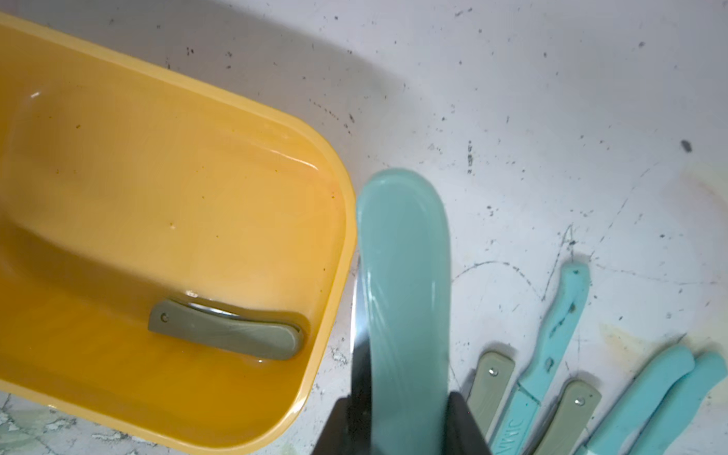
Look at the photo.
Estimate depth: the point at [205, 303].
24.3 centimeters

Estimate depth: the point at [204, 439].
19.2 centimeters

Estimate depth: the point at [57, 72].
23.8 centimeters

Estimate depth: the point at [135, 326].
24.6 centimeters

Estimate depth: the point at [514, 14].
21.2 centimeters

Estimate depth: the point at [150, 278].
24.6 centimeters

